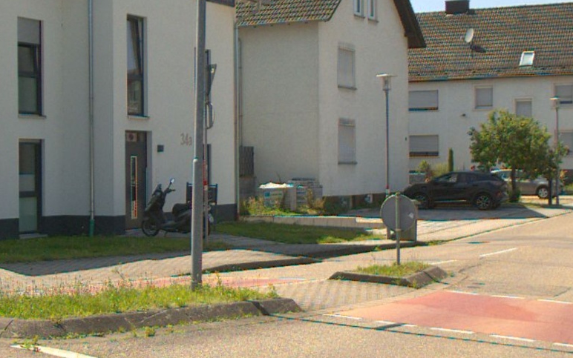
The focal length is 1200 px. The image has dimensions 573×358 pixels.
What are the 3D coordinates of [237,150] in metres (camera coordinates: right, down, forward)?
(-1.57, -0.85, 38.45)

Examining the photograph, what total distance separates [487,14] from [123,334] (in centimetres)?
7177

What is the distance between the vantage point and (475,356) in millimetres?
11507

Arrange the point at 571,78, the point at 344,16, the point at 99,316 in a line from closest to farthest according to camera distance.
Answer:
the point at 99,316 → the point at 344,16 → the point at 571,78

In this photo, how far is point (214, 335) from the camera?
11838 millimetres

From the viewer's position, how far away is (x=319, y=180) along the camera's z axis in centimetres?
4499

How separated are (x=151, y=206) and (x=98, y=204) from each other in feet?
4.40

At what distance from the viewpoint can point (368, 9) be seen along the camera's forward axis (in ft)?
166

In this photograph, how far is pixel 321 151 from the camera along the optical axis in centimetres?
4526

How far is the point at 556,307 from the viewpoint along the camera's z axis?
16.1 m

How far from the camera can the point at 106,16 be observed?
29.2 m

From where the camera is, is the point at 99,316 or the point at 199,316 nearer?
the point at 99,316

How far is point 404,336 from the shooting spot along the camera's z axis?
12.8 metres

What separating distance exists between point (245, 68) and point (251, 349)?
3576cm

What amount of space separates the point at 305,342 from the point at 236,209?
87.9ft

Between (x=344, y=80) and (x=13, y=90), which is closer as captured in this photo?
(x=13, y=90)

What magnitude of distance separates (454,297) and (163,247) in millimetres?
9582

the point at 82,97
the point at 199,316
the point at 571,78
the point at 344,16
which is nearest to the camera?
the point at 199,316

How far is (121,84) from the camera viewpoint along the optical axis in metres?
29.4

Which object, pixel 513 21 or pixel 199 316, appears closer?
pixel 199 316

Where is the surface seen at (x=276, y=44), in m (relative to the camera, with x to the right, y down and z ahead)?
(-0.39, -4.86, 45.64)

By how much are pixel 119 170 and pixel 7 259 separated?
7.97 m

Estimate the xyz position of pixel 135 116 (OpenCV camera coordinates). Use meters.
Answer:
(-3.79, -1.50, 30.03)
